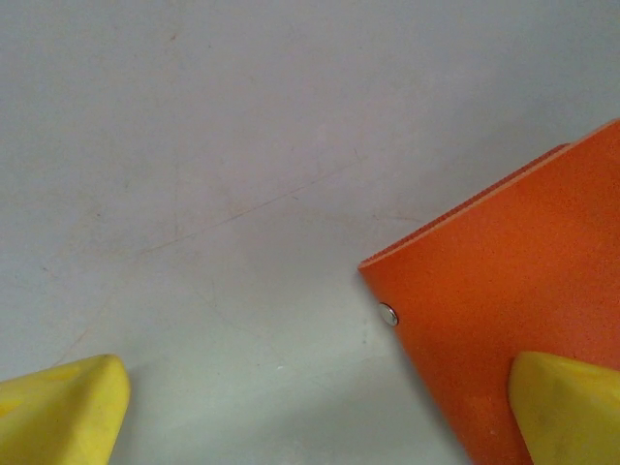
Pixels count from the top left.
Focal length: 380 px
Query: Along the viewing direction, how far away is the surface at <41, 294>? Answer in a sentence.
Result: The surface at <41, 294> has a depth from the camera of 10.2 centimeters.
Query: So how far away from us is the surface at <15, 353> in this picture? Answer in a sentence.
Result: The z-distance from the camera to the surface at <15, 353> is 10.2 centimeters.
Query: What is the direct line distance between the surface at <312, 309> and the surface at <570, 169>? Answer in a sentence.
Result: Measured in 3D, the distance from the surface at <312, 309> to the surface at <570, 169> is 7.2 centimeters.
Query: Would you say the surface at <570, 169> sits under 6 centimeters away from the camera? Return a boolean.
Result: false
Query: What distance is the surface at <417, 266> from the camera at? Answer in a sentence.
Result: From the viewpoint of this photo, the surface at <417, 266> is 9.2 centimeters away.
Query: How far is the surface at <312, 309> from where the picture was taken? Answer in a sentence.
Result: The distance from the camera to the surface at <312, 309> is 10.3 centimeters.
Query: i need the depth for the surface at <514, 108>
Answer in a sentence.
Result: The distance between the lens and the surface at <514, 108> is 10.4 centimeters.
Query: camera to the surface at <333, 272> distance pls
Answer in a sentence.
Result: From the viewpoint of this photo, the surface at <333, 272> is 10.3 centimeters away.
